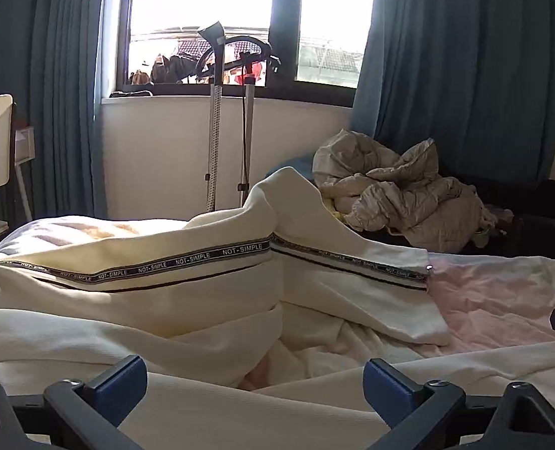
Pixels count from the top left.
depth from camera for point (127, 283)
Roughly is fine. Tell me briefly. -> Maybe 389 millimetres.
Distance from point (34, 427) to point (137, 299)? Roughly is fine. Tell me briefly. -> ~291 millimetres
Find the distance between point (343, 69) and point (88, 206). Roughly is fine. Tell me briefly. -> That's roughly 1451 millimetres.
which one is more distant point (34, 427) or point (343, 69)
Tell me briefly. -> Point (343, 69) is more distant.
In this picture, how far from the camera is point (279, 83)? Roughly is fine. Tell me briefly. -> Around 1769 millimetres.
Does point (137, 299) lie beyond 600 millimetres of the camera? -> no
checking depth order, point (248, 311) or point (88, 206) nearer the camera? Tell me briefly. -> Point (248, 311) is closer to the camera.
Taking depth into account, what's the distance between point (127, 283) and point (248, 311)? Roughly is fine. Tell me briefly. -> Approximately 145 millimetres.
